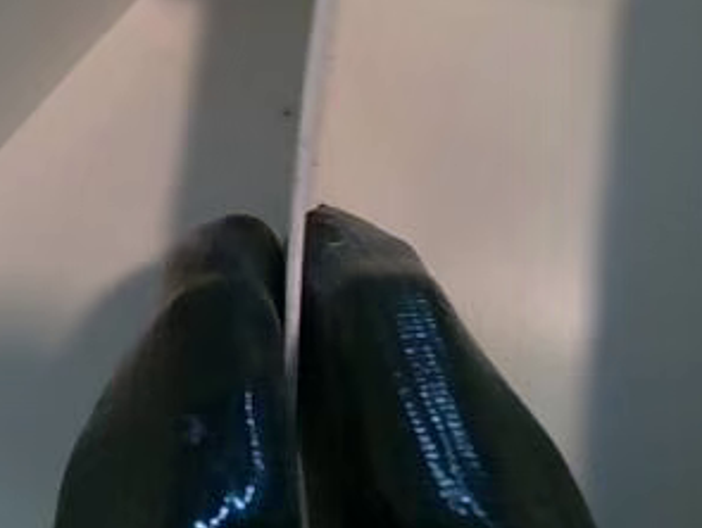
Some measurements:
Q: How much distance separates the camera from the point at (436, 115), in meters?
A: Approximately 0.125 m.
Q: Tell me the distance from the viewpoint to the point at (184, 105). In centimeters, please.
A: The point at (184, 105) sits about 12.7 cm away.
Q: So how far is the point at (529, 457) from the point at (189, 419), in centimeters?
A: It comes to 2.3 cm.
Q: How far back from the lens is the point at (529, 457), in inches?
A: The camera is 2.7 in from the point at (529, 457).
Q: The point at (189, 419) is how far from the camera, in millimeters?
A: I'd estimate 64 mm.
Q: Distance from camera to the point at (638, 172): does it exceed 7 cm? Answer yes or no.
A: Yes.
